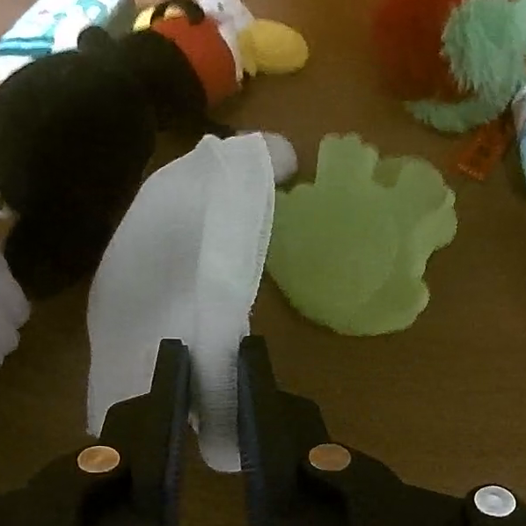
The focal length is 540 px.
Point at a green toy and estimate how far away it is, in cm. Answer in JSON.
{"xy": [355, 237], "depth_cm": 14.2}
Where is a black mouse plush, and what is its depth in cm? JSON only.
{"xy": [67, 134], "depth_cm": 16.7}
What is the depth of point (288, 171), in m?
0.19
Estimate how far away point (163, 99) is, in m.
0.19
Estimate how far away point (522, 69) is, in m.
0.17
